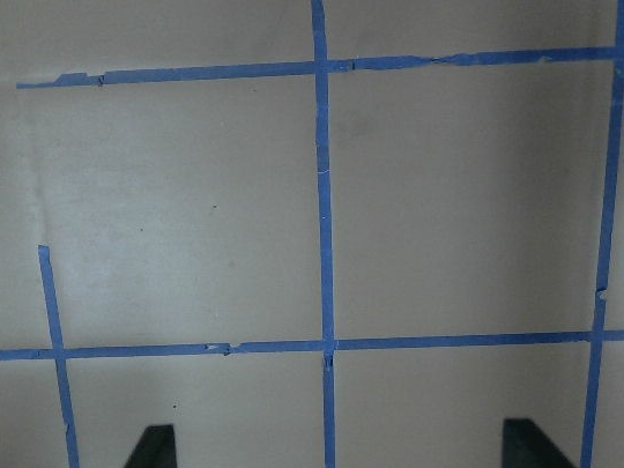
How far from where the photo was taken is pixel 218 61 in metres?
0.43

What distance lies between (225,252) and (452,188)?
7.86 inches

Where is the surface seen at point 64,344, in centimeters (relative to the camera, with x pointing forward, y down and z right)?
(48.1, 10.1, -22.5)

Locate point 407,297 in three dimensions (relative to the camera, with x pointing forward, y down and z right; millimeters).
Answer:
(474, 56, 84)

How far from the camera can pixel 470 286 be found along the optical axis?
18.59 inches

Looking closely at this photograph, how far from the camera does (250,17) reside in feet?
1.40

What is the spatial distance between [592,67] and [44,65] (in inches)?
17.32

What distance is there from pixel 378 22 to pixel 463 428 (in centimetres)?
36.5

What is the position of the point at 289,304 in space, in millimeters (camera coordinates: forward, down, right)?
(475, 62, -20)

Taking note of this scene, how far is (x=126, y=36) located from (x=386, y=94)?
21.3 cm

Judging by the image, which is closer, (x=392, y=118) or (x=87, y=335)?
(x=392, y=118)

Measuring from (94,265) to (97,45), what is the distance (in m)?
0.18

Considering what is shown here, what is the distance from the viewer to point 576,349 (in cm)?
48.5

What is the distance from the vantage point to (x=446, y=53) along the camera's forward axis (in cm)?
43.2

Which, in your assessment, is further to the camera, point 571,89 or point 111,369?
point 111,369

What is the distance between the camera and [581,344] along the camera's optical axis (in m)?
0.48

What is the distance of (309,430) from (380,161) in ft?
0.84

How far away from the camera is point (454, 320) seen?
479mm

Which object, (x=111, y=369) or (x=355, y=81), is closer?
(x=355, y=81)

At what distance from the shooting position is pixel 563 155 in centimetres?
44.9

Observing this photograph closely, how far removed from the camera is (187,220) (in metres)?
0.46
